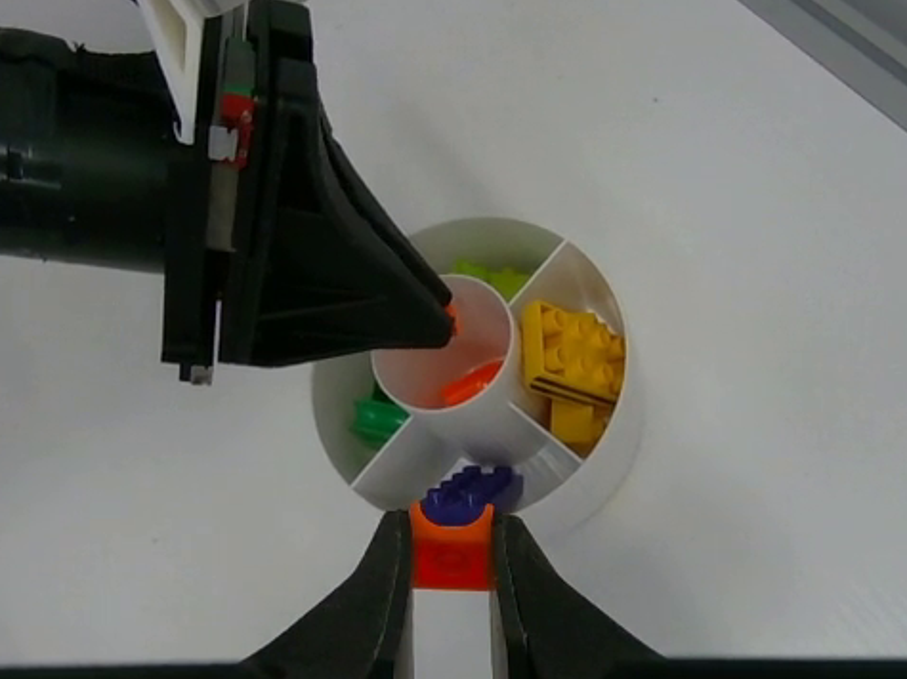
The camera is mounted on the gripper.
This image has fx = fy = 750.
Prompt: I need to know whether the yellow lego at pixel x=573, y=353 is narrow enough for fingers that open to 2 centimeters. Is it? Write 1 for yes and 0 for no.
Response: 0

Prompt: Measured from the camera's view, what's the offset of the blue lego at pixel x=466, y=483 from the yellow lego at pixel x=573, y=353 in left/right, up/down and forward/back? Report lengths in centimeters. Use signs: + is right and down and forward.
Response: [-4.5, +5.7, +3.2]

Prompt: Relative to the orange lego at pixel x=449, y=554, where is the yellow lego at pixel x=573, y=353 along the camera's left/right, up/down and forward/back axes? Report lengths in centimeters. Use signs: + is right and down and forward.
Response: [+4.7, -5.3, +17.5]

